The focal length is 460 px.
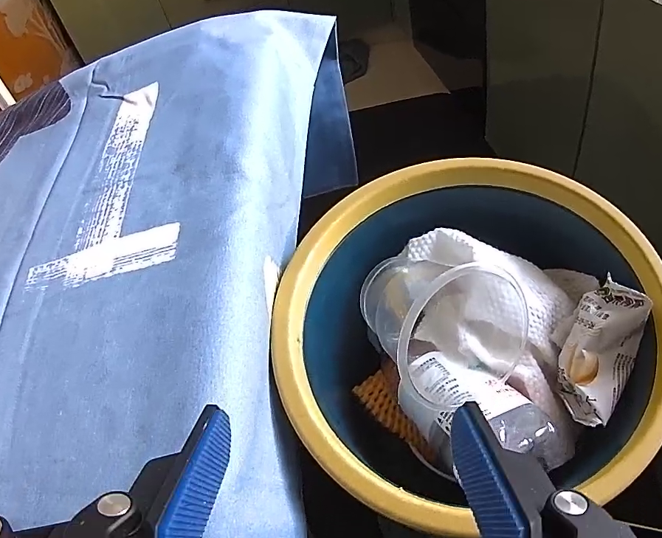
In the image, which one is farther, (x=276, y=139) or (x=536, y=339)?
(x=276, y=139)

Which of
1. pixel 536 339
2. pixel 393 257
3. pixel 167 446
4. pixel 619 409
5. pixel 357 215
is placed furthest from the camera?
pixel 393 257

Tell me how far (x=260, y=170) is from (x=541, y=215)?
18.5 cm

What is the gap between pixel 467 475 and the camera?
96 millimetres

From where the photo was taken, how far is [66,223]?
0.273 meters

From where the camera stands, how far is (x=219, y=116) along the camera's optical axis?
0.294 meters

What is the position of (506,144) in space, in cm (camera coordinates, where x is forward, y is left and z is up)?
(102.4, -42.5, 31.0)

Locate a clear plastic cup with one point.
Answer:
(455,336)

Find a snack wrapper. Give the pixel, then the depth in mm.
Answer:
(605, 348), 223 mm

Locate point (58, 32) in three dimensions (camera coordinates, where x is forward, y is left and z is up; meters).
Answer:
(1.410, 1.089, 0.980)

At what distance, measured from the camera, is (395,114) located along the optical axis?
1404mm

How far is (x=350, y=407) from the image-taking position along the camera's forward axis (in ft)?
1.022

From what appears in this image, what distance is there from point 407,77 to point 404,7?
0.989 feet

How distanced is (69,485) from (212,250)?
13.5cm

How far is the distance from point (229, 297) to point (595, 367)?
202 millimetres

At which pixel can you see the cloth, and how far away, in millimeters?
[58,336], 215 millimeters

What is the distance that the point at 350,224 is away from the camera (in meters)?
0.284

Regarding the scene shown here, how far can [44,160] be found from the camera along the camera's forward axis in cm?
34.1

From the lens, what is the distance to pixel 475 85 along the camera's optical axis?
1103mm

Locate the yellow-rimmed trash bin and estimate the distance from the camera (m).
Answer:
(300, 378), 0.221 m

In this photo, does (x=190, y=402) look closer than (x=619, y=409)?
Yes
